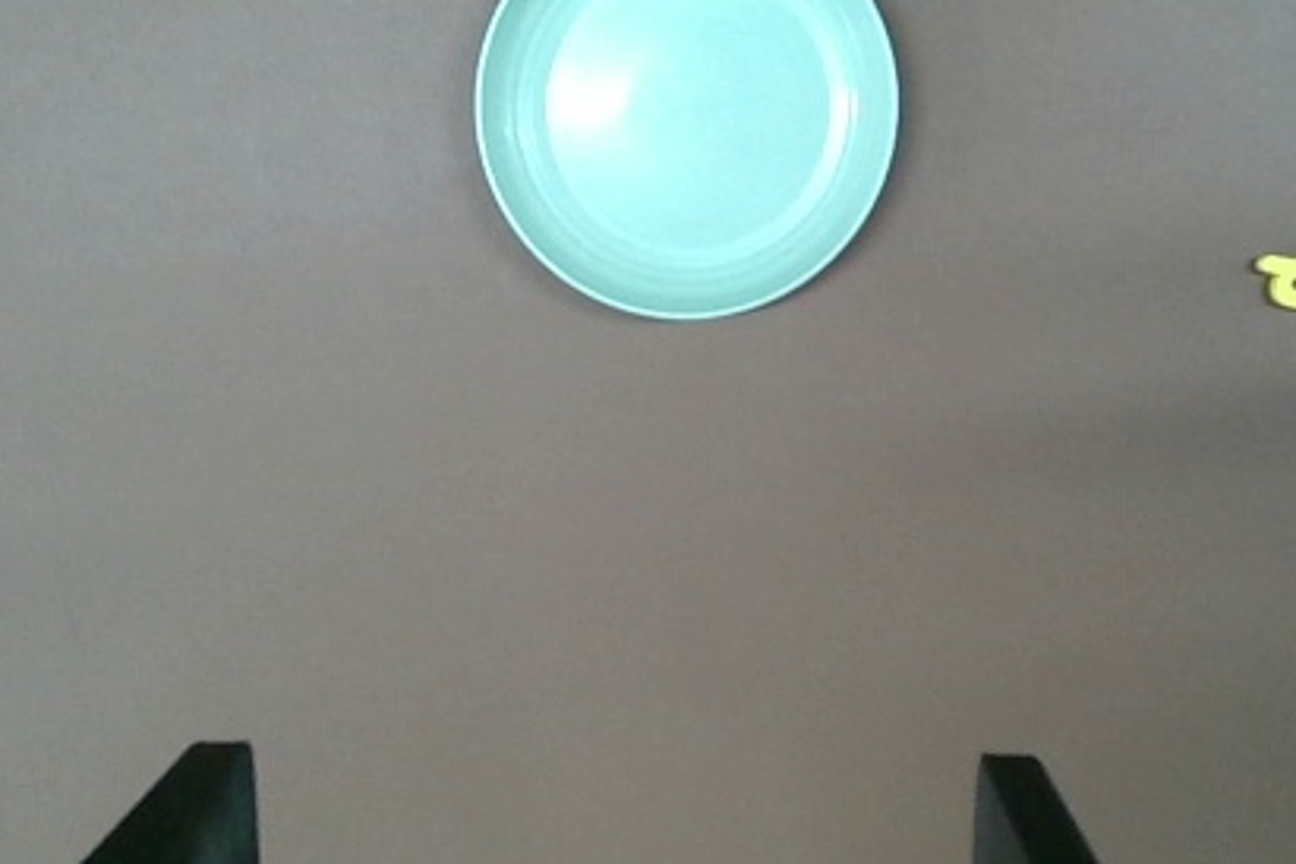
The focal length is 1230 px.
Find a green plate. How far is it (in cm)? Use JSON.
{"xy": [688, 99], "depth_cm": 59.3}
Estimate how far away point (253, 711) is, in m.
0.659
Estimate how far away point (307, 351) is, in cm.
62.6
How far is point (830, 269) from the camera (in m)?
0.608
